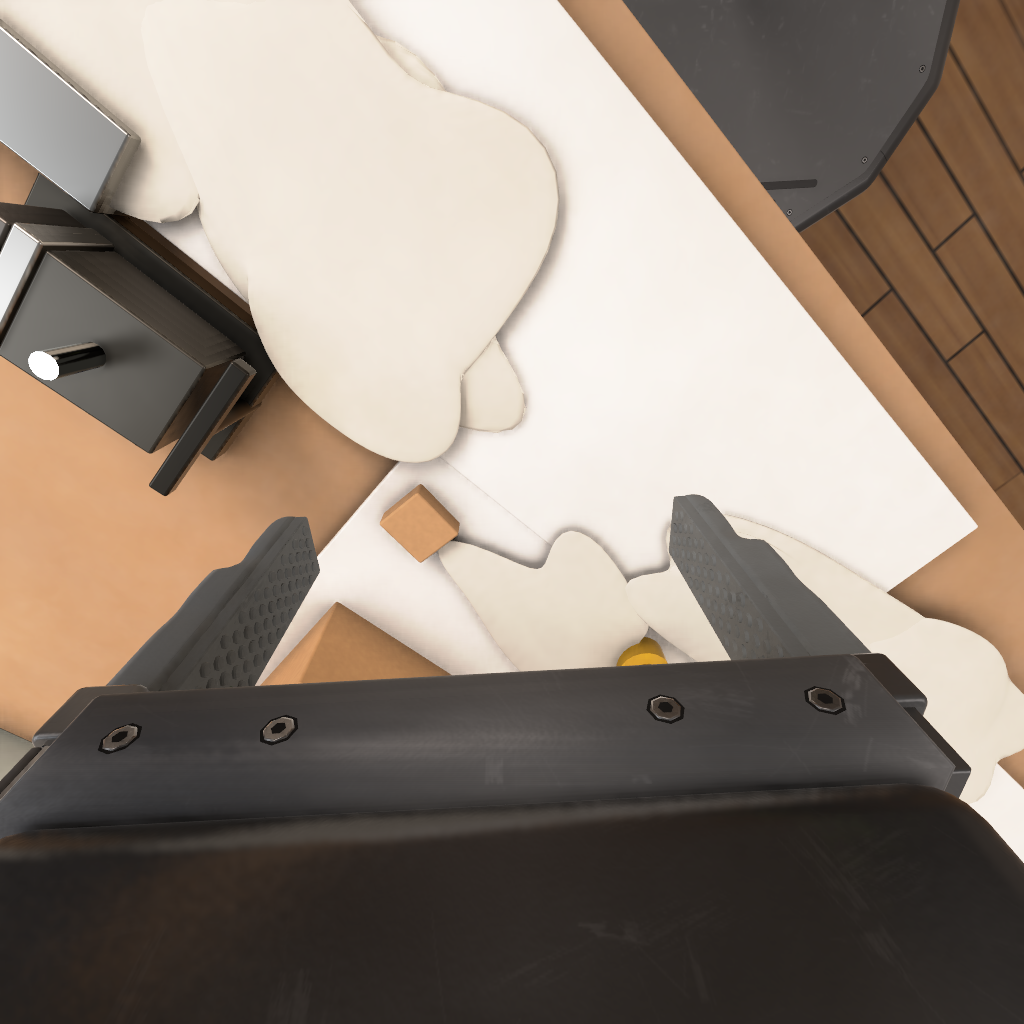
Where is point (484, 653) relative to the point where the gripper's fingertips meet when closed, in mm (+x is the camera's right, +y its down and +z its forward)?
(-18, 118, 301)

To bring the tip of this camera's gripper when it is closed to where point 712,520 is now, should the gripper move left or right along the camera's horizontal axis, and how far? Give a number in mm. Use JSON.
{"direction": "right", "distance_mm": 60}

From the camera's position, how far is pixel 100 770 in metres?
0.06

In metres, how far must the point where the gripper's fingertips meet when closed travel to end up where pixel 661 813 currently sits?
0.11

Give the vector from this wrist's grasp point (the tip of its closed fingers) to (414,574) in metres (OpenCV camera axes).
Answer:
(-0.073, 0.044, 0.264)

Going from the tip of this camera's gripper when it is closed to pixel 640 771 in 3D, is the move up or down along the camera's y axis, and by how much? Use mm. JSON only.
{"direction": "down", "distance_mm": 23}

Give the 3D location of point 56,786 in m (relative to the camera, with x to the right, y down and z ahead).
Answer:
(-0.054, 0.033, 0.062)

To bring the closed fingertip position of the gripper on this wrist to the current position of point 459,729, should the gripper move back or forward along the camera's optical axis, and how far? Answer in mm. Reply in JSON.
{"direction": "back", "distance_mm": 97}

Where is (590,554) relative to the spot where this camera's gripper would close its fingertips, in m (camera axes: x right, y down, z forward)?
(0.068, 0.026, 0.249)

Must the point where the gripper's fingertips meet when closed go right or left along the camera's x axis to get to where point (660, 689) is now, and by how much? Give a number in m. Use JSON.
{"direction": "right", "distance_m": 0.026}

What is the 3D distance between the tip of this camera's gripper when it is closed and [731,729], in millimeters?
106

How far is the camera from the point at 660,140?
0.30 metres

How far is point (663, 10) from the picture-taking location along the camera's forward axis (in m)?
0.68

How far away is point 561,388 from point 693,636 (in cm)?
24.1

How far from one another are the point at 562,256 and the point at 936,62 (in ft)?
2.61

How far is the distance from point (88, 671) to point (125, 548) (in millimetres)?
147

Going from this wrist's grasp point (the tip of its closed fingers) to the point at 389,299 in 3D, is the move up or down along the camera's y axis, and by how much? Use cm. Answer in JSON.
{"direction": "up", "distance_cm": 13.9}

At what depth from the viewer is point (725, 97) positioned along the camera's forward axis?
2.351 ft

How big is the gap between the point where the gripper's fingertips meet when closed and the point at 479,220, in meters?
0.23

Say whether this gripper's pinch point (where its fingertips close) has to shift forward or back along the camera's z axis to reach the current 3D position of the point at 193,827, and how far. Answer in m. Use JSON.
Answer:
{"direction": "back", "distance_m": 0.107}
